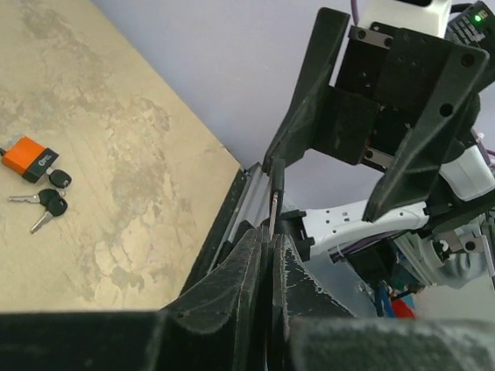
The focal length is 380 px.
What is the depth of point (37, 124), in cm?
48.0
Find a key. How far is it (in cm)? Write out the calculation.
Location: (56, 207)
Opposite edges: (30, 229), (65, 200)
Span in the image = √((65 - 30)² + (229 - 200)²) = 45 px
Physical span ≈ 5.0 cm
Distance = focal length · physical span / span in the image = 380 · 5.0 / 45 = 42.2 cm
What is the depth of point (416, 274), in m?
1.580
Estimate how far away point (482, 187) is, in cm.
51.1
